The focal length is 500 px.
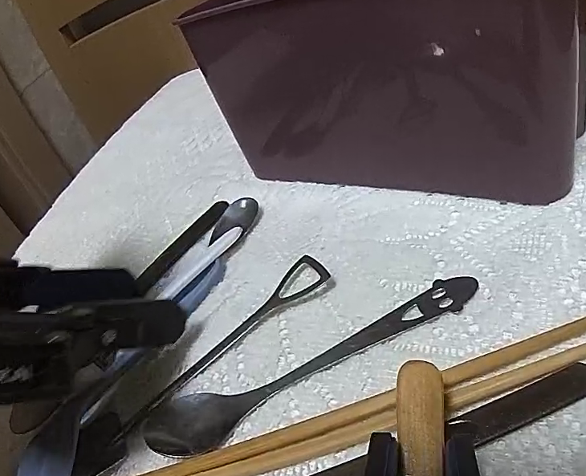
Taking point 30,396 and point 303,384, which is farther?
point 303,384

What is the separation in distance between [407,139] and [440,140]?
0.015m

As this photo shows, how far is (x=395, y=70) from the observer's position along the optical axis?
0.185m

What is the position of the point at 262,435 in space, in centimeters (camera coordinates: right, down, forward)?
(-1.3, 6.7, 16.1)

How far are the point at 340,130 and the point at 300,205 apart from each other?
0.047 meters

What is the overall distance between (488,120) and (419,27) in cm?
4.6

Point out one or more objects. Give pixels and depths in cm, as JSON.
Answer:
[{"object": "wooden spoon", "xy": [421, 417], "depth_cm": 11.9}]

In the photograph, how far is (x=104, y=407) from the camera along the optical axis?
0.208 metres

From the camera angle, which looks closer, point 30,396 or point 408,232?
point 30,396

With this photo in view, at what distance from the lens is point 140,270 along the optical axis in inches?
10.73

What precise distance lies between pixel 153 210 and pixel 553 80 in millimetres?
246

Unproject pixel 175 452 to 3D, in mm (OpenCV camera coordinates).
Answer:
(-48, 77, 171)

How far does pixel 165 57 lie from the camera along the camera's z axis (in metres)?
0.534

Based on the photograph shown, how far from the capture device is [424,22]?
0.163 meters

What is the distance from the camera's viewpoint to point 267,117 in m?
0.246

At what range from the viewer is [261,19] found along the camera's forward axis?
0.201 m

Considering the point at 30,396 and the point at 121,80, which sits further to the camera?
the point at 121,80

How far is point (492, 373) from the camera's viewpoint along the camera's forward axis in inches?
5.77
